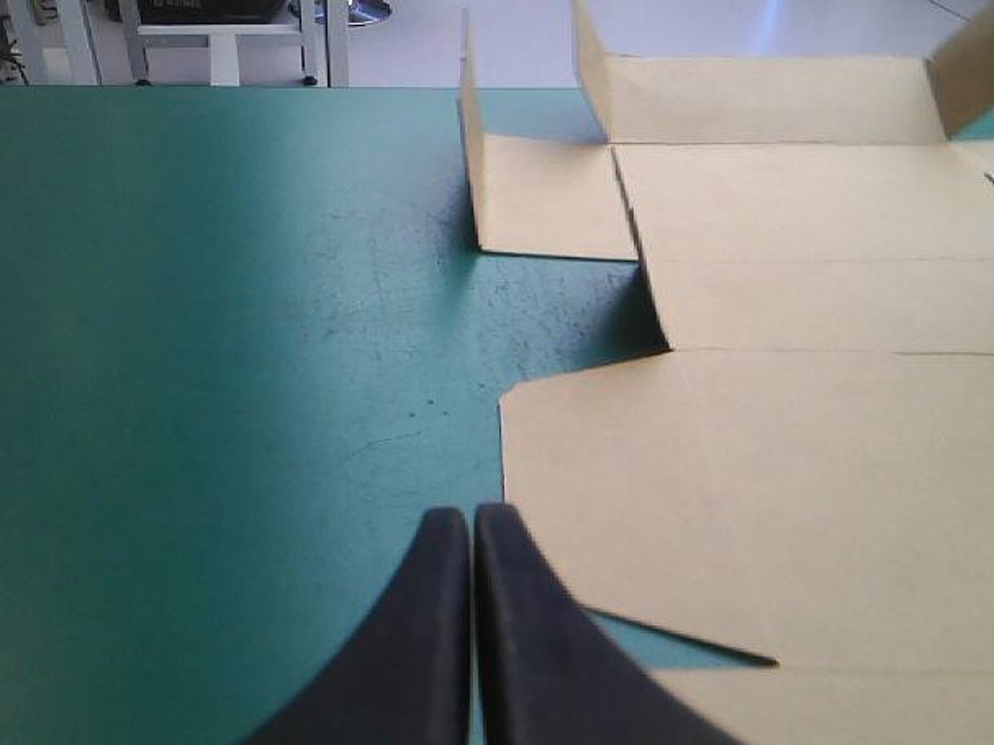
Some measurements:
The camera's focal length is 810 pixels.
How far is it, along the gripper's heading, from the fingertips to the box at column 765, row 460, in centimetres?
~24.4 centimetres
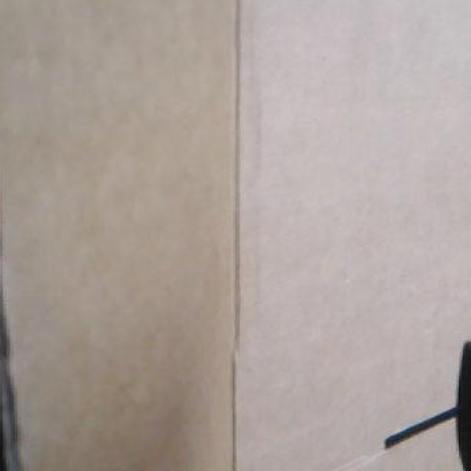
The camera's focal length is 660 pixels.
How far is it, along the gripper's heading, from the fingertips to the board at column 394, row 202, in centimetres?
~9.9 centimetres
